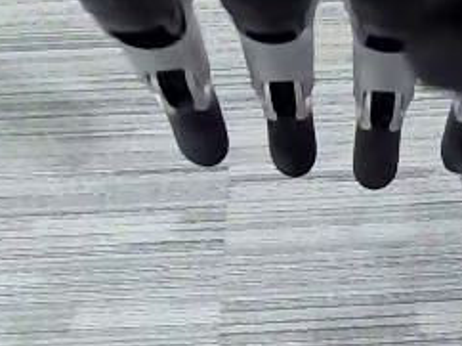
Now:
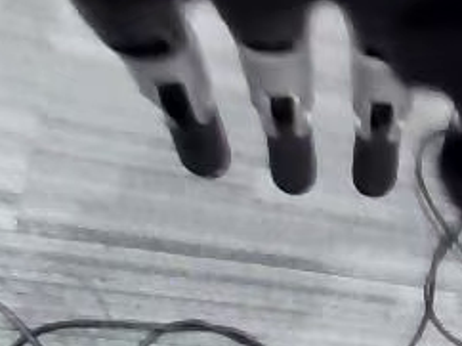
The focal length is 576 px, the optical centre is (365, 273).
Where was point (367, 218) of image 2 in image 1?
out of view
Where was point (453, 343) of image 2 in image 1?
out of view
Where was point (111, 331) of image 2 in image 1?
out of view
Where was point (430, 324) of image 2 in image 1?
out of view
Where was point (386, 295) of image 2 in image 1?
out of view
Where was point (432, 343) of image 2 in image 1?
out of view
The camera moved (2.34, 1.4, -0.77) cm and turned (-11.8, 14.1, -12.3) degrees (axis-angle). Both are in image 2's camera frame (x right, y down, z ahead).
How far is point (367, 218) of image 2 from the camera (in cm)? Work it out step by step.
Same point in image 1: out of view, so can't triangulate
Estimated depth ≈ 64.3 cm
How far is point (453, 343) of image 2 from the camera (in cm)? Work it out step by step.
Same point in image 1: out of view, so can't triangulate
Estimated depth ≈ 63.8 cm
